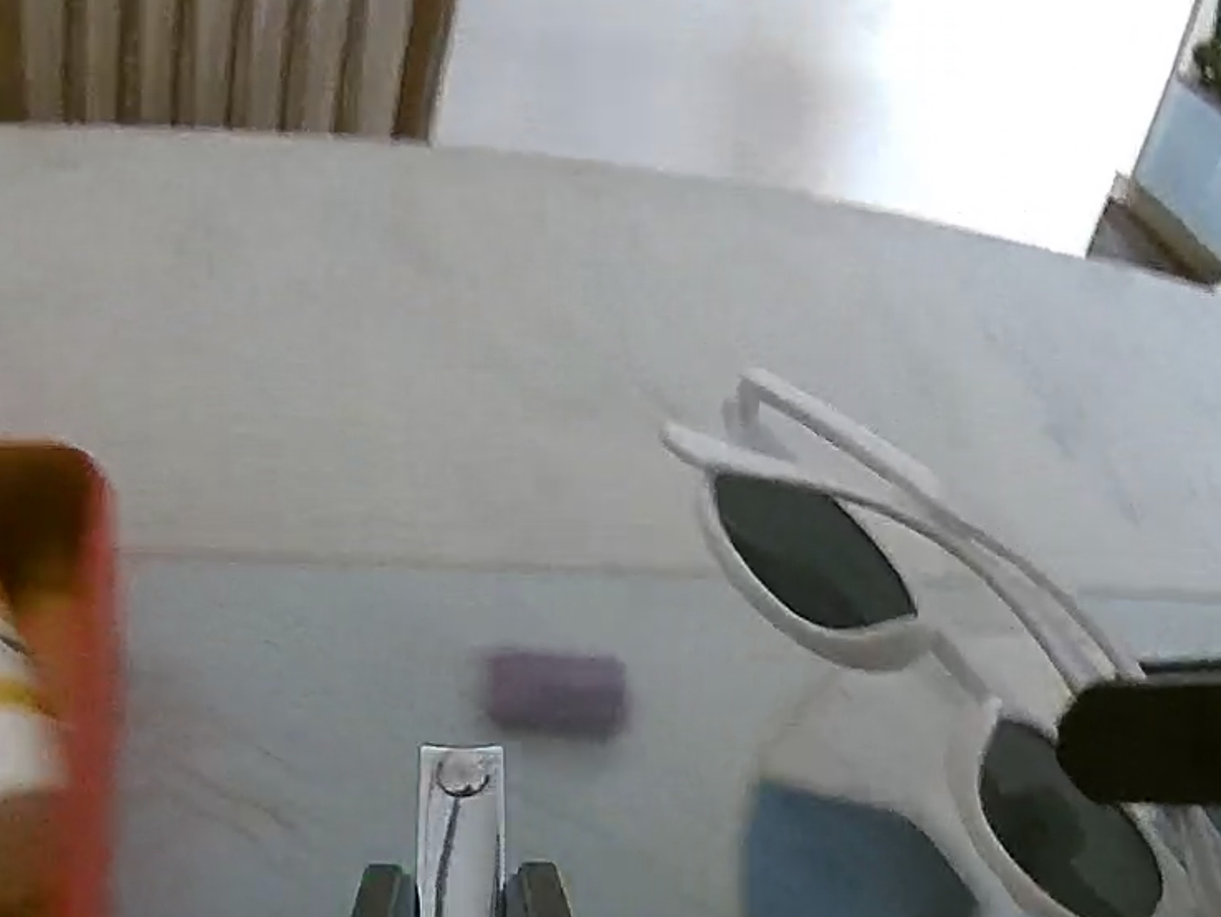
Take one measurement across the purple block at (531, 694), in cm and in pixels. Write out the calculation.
Physical size ≈ 4.3 cm
Edge pixels: (476, 691), (630, 701)
Size in pixels = sqrt((630 - 476)^2 + (701 - 691)^2) = 154 px
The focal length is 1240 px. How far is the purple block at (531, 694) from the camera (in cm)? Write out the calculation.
Depth = focal length * physical size / size in pixels = 1240 * 4.3 / 154 = 34.6 cm
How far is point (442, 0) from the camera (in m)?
1.019
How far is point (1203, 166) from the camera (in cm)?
247.2
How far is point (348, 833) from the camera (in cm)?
30.6
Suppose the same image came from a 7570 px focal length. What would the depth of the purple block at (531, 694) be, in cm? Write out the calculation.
Depth = focal length * physical size / size in pixels = 7570 * 4.3 / 154 = 211.4 cm
